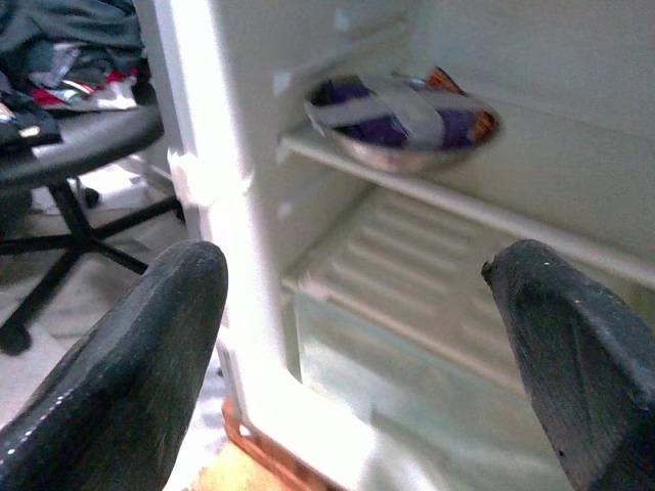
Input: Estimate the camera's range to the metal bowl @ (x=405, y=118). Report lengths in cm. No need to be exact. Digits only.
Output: 32
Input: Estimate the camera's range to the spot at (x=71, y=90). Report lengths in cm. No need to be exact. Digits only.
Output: 70
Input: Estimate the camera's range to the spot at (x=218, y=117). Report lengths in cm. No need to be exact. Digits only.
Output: 28
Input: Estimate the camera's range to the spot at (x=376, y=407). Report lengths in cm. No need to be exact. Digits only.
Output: 52
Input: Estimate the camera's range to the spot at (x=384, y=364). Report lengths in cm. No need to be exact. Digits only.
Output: 45
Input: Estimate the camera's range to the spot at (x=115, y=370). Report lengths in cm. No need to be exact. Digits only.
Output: 6
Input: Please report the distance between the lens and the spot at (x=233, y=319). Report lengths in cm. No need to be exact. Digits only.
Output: 41
